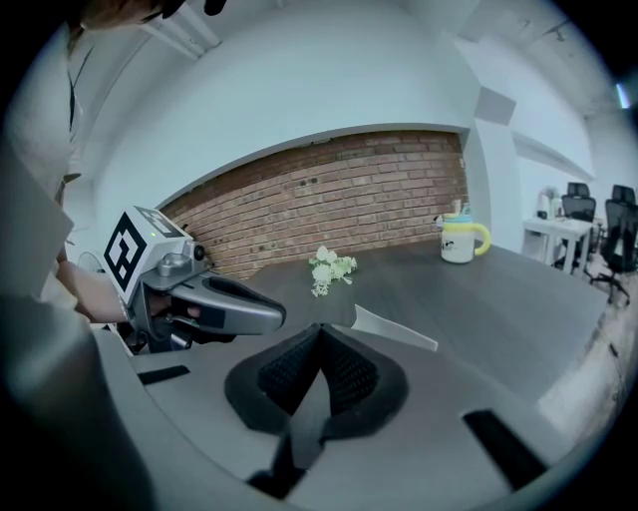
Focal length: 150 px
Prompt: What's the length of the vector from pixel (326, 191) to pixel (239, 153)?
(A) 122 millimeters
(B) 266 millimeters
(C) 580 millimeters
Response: (C)

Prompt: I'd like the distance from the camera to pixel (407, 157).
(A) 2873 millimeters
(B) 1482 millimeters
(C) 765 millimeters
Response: (C)

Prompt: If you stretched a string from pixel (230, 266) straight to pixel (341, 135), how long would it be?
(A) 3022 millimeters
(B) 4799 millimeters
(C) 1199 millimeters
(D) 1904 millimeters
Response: (C)

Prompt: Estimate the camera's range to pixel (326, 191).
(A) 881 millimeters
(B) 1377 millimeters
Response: (A)

